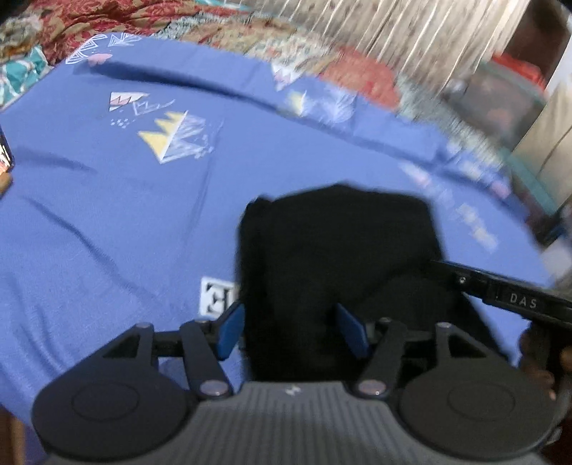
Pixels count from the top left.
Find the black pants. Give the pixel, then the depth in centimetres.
336,250, 17.7 cm

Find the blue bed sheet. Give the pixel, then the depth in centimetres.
107,222, 18.3 cm

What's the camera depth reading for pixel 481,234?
44.9 cm.

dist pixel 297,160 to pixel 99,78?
47.2 cm.

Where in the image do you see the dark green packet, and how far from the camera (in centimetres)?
I don't see the dark green packet anywhere in the frame.

